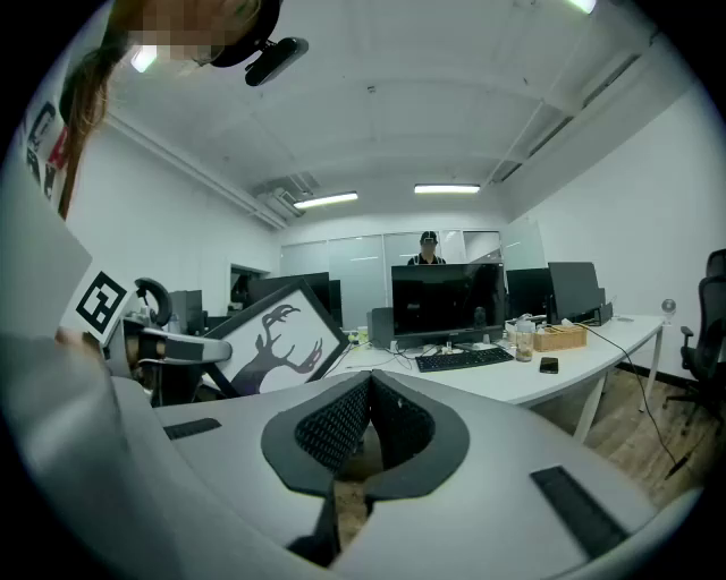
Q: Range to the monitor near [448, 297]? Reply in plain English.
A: The monitor near [448, 297] appears at a camera distance of 0.8 m.
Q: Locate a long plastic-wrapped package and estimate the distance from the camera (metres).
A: I can't spot any long plastic-wrapped package.
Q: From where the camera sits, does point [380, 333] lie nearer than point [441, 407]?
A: Nope
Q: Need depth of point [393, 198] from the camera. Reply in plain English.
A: From the viewpoint of this photo, point [393, 198] is 3.5 m away.
